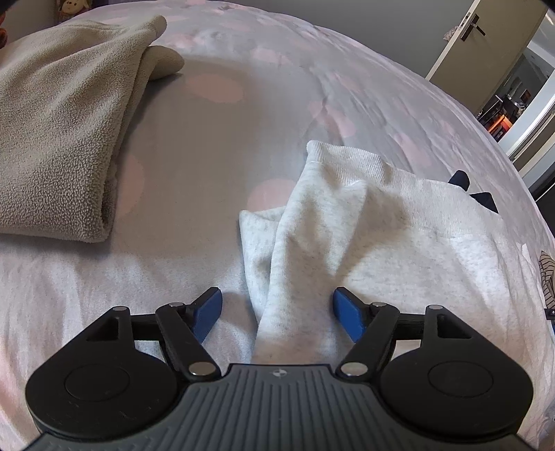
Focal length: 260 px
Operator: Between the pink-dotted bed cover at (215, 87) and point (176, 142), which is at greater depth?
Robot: the pink-dotted bed cover at (215, 87)
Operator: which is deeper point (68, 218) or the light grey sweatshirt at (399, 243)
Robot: the light grey sweatshirt at (399, 243)
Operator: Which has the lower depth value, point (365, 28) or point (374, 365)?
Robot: point (374, 365)
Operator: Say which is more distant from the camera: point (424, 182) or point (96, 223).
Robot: point (424, 182)
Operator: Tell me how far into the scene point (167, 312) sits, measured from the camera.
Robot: 9.1 centimeters
